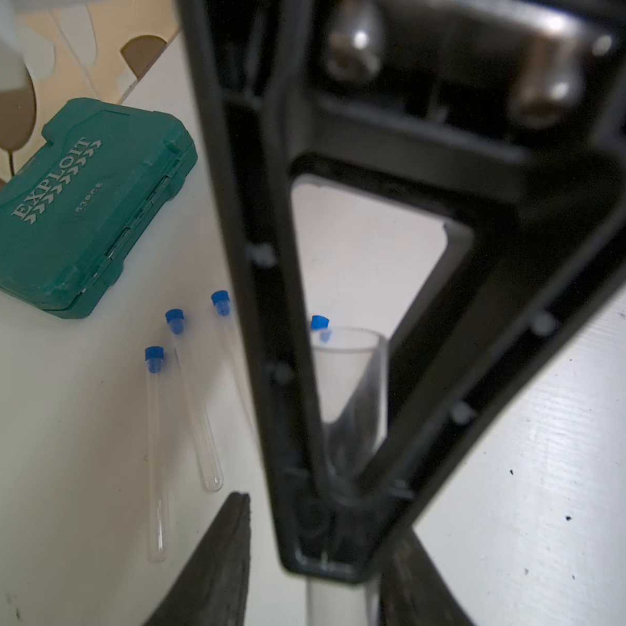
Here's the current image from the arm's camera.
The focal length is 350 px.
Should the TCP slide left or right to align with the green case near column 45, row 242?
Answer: left
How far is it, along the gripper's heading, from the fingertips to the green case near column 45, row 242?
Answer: 27.3 cm
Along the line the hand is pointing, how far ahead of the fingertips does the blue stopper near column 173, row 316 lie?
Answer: 23.5 cm
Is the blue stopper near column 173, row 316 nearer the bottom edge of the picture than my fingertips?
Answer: no
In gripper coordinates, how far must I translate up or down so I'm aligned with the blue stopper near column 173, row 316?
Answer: 6.6 cm down
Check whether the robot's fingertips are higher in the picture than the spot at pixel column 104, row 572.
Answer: yes
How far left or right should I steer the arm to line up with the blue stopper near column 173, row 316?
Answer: 13.0 cm left
